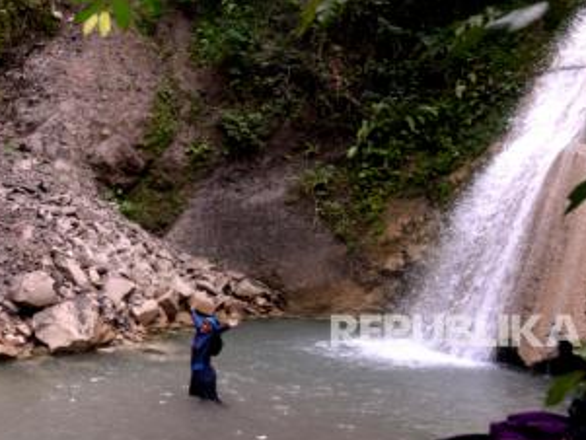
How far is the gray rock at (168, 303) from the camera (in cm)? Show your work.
Edge pixels: (168, 289), (168, 321)
Physical size ≈ 41.7 cm
Size in the image = 321 − 289 = 32 px
Focal length ≈ 740 px
Distance from the camera = focal length × physical size / size in the image = 740 × 41.7 / 32 = 964.3 cm
